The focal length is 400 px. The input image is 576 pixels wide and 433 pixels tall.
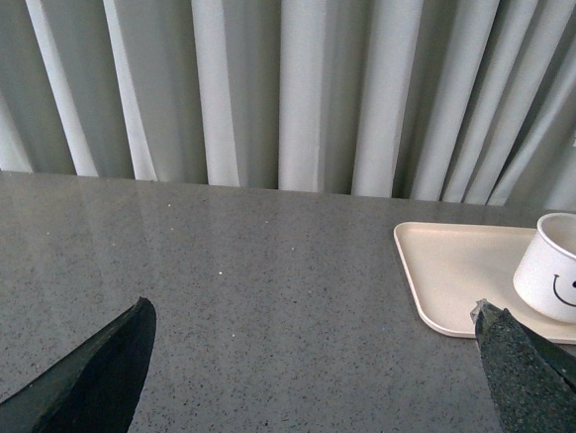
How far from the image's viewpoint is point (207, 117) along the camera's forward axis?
2.122 ft

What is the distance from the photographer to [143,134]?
0.65m

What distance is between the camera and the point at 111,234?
1.846 ft

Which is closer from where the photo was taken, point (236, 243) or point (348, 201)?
point (236, 243)

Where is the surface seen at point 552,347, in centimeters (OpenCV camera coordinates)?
(5.5, 2.7, 8.2)

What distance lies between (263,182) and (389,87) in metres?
0.28

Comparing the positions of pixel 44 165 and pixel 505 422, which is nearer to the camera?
pixel 505 422

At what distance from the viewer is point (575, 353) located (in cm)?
40.0

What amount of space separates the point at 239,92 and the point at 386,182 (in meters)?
0.29

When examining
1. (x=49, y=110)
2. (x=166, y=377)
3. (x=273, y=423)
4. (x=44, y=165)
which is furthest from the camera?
(x=44, y=165)

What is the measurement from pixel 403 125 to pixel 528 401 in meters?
0.62

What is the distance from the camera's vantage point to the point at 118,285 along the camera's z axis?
18.24 inches

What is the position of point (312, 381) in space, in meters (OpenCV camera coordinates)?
(0.022, 0.151, 0.357)

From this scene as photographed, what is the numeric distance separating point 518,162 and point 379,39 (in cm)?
29.9

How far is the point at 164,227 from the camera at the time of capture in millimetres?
586

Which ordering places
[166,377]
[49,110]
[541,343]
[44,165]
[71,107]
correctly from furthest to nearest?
1. [44,165]
2. [49,110]
3. [71,107]
4. [166,377]
5. [541,343]

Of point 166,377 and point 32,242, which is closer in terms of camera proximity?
point 166,377

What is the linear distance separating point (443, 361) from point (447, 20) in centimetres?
46.2

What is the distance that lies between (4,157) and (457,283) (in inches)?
31.52

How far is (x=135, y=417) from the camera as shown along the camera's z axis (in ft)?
1.04

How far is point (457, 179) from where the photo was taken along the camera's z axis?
0.67 m

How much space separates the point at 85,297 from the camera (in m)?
0.44

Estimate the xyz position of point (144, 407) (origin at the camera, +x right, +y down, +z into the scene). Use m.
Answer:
(-0.122, 0.163, 0.325)
